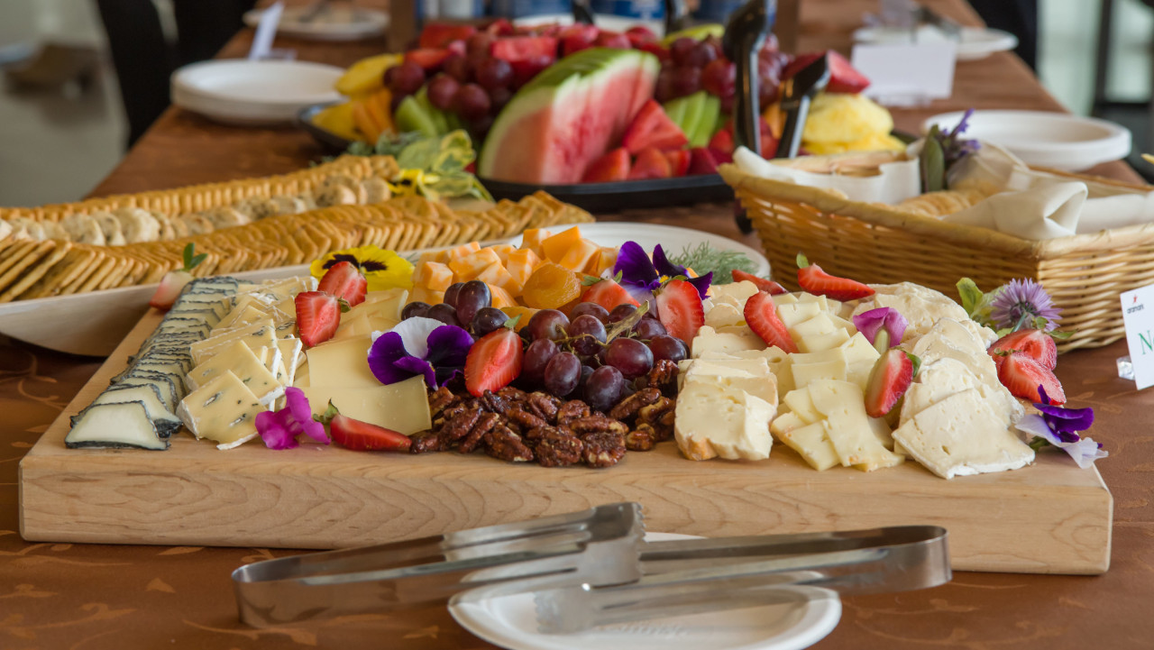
longest extent of the white plate at column 1045, row 136 (cm): 17.7
larger physical object the fruit platter at column 578, row 402 or the pecan pile at column 551, row 424: fruit platter
sensor-to-black serving tray at column 577, row 190 distance (cm): 122.4
distance camera to the metal serving tongs at column 444, row 566 (cm): 71.4
